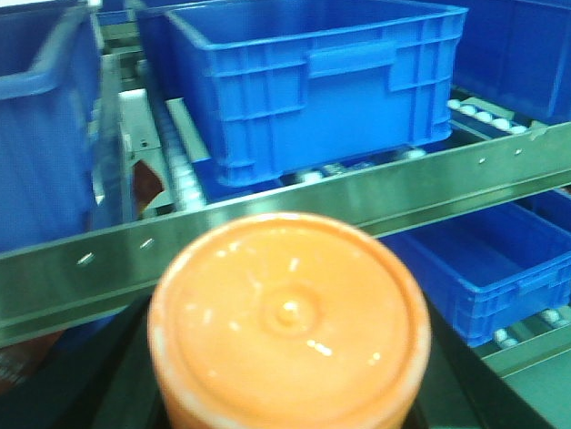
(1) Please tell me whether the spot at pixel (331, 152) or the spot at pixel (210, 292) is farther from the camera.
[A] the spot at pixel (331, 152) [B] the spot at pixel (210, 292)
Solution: A
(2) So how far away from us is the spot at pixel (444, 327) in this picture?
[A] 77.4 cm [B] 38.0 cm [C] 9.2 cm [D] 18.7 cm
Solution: C
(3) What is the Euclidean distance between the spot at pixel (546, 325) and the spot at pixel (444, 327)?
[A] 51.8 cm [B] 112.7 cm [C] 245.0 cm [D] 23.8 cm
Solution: B
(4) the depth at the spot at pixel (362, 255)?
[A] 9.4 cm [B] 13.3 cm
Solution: A
